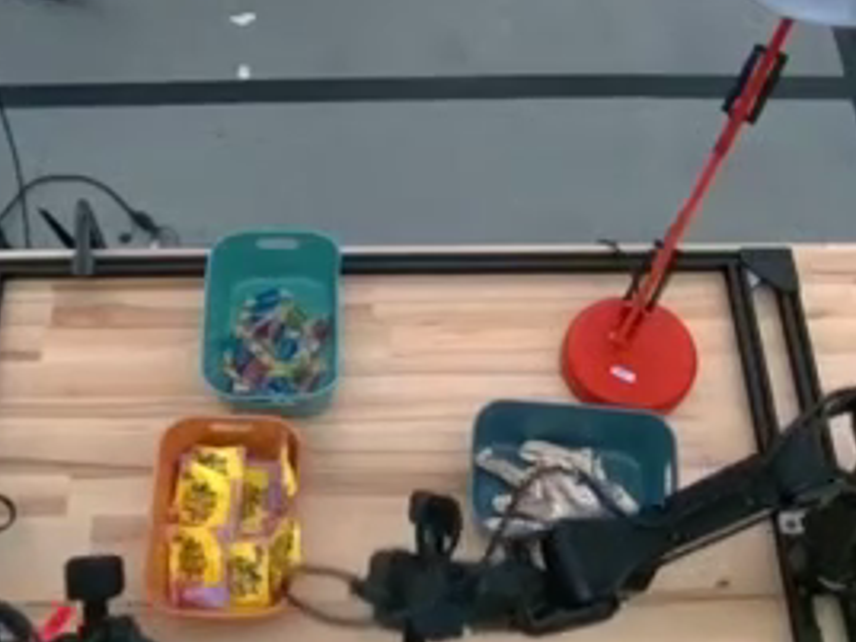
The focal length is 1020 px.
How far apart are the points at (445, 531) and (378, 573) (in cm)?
9.7
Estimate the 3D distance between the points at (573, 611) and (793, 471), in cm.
20.2
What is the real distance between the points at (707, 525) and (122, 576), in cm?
49.1
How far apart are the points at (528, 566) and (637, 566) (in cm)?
8.4
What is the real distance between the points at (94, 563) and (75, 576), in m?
0.030
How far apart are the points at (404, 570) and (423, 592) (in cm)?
6.2
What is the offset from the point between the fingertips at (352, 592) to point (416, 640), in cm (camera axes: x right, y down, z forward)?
5.7, 2.9, -7.4
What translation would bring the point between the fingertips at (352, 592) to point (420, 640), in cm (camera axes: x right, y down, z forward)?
5.9, 2.9, -7.7
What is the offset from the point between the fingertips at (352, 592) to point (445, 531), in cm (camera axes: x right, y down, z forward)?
8.4, -6.4, -5.0
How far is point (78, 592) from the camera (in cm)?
89.9
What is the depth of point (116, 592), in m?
0.889
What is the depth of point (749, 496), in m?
0.701
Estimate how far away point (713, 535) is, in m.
0.723
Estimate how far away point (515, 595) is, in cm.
78.9
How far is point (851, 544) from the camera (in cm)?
87.7
